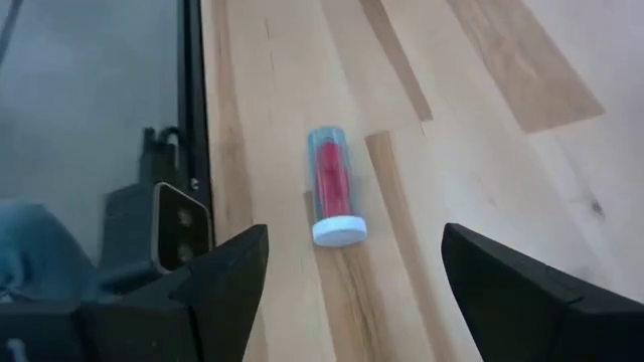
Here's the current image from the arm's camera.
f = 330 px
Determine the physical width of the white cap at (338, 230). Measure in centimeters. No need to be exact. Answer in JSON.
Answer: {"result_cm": 3}
